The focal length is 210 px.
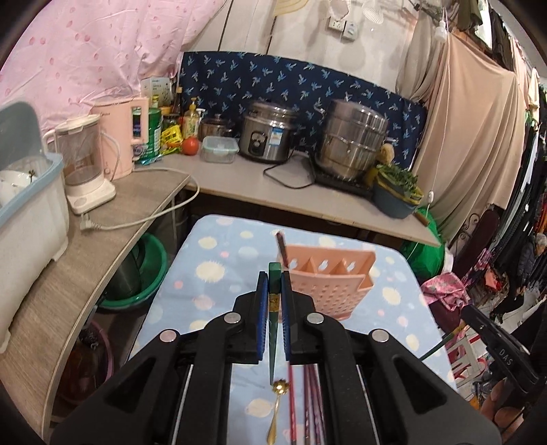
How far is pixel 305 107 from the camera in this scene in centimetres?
100.2

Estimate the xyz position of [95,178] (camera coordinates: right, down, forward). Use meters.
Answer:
(-0.467, -0.114, 0.395)

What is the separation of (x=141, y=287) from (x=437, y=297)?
1380mm

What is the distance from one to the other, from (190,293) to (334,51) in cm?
132.9

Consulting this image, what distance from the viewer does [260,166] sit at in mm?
878

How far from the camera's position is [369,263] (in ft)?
1.221

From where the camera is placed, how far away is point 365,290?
13.29 inches

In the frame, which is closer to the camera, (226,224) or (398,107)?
(226,224)

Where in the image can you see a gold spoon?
(275, 414)

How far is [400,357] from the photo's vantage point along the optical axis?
46 millimetres

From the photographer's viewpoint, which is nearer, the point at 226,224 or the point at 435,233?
the point at 226,224

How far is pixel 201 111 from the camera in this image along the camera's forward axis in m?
0.981

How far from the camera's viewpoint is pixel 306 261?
0.361 metres

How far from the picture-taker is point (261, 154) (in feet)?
2.845

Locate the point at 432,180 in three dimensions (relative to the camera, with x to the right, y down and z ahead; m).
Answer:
(0.912, -0.242, 0.943)

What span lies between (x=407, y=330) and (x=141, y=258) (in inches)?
32.27

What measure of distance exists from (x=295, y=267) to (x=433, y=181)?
1097mm

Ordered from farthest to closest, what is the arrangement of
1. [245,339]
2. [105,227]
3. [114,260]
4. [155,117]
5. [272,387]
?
[155,117] > [105,227] > [114,260] > [272,387] > [245,339]
